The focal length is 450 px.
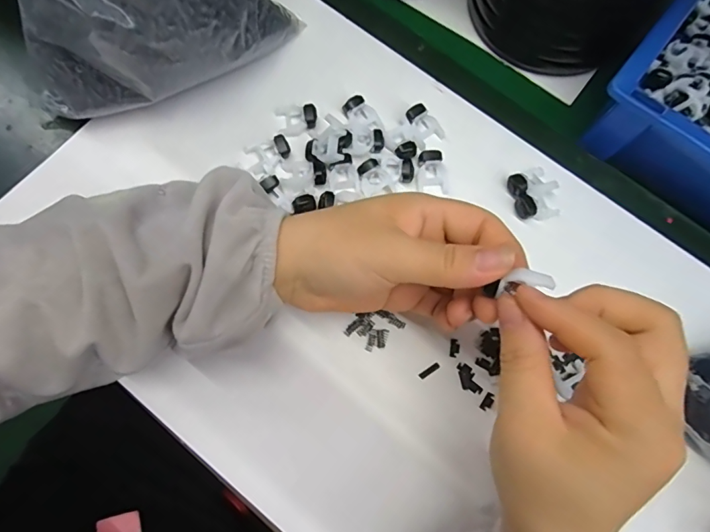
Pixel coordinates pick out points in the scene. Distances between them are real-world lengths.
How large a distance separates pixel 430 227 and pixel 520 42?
8.91 inches

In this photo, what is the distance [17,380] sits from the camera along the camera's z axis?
216 millimetres

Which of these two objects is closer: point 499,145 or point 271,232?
point 271,232

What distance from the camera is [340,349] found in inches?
11.29

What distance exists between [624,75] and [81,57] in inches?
13.51

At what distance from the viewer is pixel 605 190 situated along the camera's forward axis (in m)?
0.34

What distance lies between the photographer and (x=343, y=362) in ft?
0.94

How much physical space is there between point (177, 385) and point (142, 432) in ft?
0.61

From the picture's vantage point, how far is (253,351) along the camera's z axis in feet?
0.90

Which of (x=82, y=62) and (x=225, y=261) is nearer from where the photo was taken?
(x=225, y=261)

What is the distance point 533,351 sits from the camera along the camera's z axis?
7.85 inches

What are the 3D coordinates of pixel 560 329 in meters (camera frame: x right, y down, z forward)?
(0.084, 0.026, 0.189)

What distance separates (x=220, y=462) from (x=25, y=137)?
26.4 cm

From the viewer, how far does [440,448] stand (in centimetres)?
27.8

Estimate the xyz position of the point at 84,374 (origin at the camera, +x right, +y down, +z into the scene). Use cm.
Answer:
(-15.2, 6.1, 24.0)

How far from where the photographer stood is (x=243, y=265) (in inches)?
8.51

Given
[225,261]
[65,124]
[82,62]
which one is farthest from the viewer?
[65,124]

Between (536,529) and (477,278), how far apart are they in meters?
0.11

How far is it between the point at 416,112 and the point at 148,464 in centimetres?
39.3

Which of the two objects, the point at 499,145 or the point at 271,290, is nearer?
the point at 271,290

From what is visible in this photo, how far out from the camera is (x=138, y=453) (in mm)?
406

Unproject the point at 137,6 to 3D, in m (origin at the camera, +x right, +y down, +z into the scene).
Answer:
(-0.128, -0.153, 0.253)

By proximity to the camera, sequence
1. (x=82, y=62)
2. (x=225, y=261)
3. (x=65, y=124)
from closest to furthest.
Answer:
(x=225, y=261) → (x=82, y=62) → (x=65, y=124)
